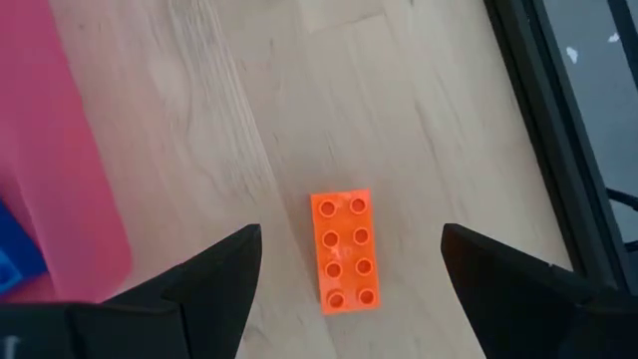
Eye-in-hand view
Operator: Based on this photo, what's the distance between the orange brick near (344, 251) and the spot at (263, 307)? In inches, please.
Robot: It's about 2.2 inches.
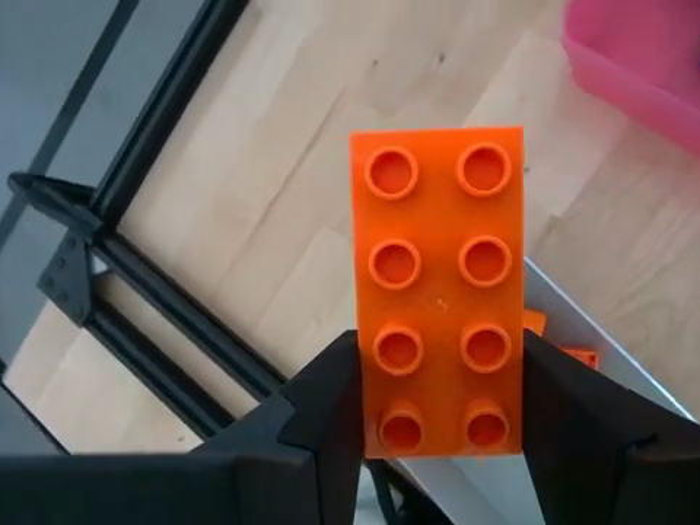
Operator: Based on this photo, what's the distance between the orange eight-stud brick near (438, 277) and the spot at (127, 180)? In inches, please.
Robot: It's about 15.3 inches.
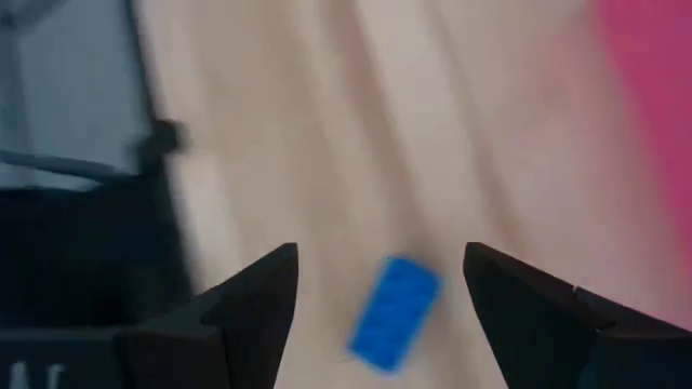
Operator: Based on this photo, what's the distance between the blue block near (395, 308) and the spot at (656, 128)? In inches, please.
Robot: It's about 6.4 inches.
